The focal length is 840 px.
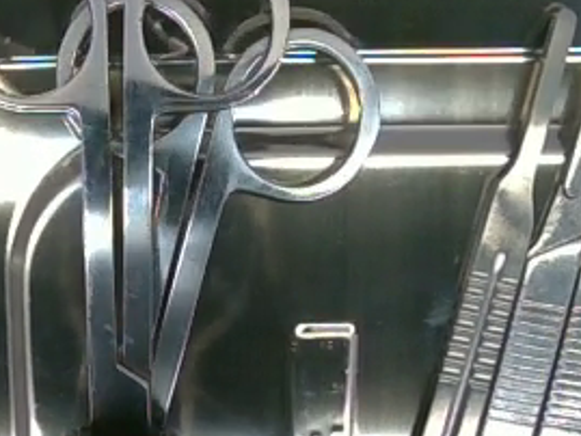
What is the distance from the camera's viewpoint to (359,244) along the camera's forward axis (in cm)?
15.5

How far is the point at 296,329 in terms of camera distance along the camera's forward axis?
155mm

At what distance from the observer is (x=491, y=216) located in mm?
157

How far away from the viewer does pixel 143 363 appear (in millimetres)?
144

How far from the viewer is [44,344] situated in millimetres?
150

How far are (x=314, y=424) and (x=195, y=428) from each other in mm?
22

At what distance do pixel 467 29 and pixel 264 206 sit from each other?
4.6 centimetres

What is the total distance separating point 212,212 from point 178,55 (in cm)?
2.7

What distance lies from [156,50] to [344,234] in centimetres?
4.6

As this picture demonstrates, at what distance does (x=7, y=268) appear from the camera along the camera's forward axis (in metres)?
0.148

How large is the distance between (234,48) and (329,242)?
0.038m

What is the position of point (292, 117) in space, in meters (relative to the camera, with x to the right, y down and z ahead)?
(0.000, -0.017, 0.151)

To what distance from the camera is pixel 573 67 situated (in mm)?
157

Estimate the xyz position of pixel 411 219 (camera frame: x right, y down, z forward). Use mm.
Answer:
(21, 1, 156)

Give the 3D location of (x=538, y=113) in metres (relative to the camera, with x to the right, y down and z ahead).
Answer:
(0.043, -0.018, 0.157)

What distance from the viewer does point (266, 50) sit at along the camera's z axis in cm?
14.0

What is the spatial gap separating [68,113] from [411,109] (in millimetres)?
60

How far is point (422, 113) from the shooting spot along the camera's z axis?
15.5 centimetres
